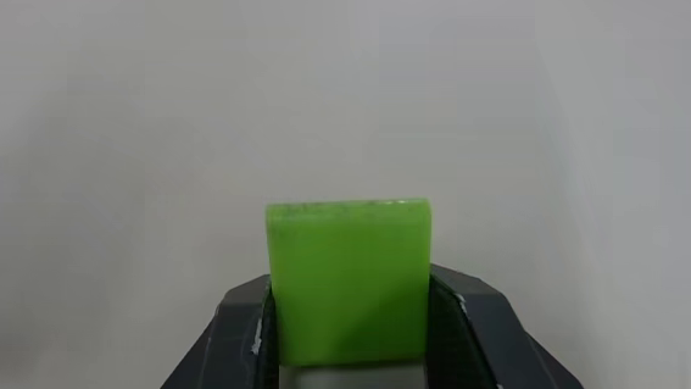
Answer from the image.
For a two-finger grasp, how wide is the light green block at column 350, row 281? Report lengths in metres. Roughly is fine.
0.03 m
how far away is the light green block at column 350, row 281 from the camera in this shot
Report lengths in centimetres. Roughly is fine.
9 cm
